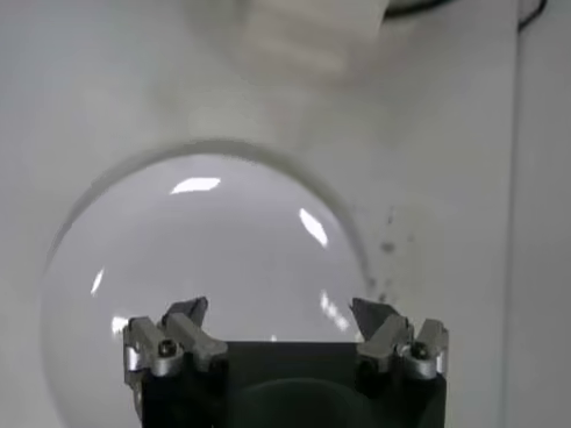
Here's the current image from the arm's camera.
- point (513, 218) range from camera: 0.461 m
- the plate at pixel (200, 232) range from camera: 0.386 m
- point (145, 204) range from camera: 0.369 m
